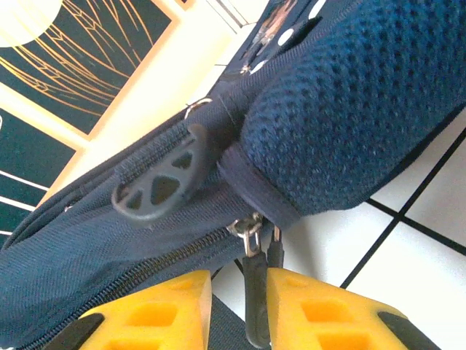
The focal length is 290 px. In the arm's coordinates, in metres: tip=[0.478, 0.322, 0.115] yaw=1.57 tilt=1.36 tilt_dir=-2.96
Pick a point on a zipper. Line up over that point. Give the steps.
Zipper: pixel (146, 269)
Going straight down, the gripper lands at: (239, 284)
Error right in the picture ≈ -0.023 m
Error up in the picture ≈ 0.006 m
Picture right, in the arm's axes = (cos(yaw), sin(yaw)) = (cos(1.57), sin(1.57)) = (0.001, 1.000)
Picture up, in the arm's axes = (-sin(yaw), cos(yaw)) = (-1.000, 0.001)
Move = error right × picture right + error up × picture up = -0.023 × (0.001, 1.000) + 0.006 × (-1.000, 0.001) = (-0.006, -0.023) m
New position = tip + move = (0.478, 0.322) + (-0.006, -0.023) = (0.472, 0.299) m
Distance to move = √((-0.006)² + (-0.023)²) = 0.024 m
Lined up to begin with (within 0.02 m)? 0.024 ≥ 0.02, so no
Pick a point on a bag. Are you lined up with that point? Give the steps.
Bag: pixel (293, 140)
Going straight down, the gripper lands at: (239, 284)
Error right in the picture ≈ 0.043 m
Error up in the picture ≈ 0.009 m
Picture right, in the arm's axes = (cos(yaw), sin(yaw)) = (cos(1.57), sin(1.57)) = (0.001, 1.000)
Picture up, in the arm's axes = (-sin(yaw), cos(yaw)) = (-1.000, 0.001)
Move = error right × picture right + error up × picture up = 0.043 × (0.001, 1.000) + 0.009 × (-1.000, 0.001) = (-0.009, 0.043) m
New position = tip + move = (0.478, 0.322) + (-0.009, 0.043) = (0.469, 0.365) m
Distance to move = √((-0.009)² + 0.043²) = 0.044 m
Lined up (within 0.02 m)? 0.044 ≥ 0.02, so no
